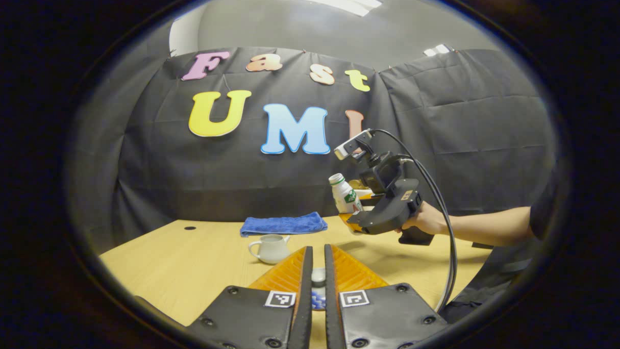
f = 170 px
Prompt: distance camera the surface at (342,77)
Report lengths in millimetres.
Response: 1044 millimetres

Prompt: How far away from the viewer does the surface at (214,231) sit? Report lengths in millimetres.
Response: 591 millimetres

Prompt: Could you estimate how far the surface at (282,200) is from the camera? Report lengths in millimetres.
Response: 833 millimetres

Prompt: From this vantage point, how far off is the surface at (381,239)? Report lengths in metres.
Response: 0.499 metres

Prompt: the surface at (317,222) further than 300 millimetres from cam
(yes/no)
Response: yes

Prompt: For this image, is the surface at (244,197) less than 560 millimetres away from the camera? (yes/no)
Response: no

